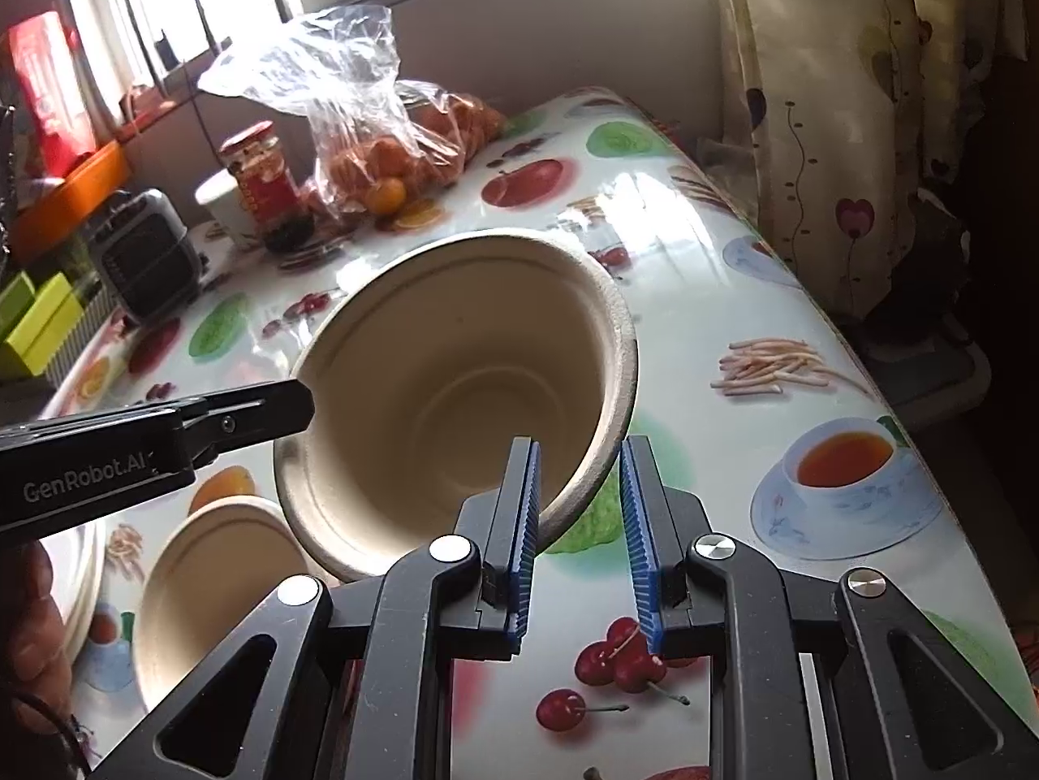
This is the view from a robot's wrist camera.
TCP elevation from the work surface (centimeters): 8.9
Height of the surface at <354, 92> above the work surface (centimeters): 11.3
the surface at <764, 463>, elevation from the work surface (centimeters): 0.0
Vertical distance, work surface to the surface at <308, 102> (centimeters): 12.5
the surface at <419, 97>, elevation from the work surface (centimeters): 8.0
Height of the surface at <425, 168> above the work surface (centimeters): 2.6
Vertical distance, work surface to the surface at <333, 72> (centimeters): 14.2
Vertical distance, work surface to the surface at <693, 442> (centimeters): 0.0
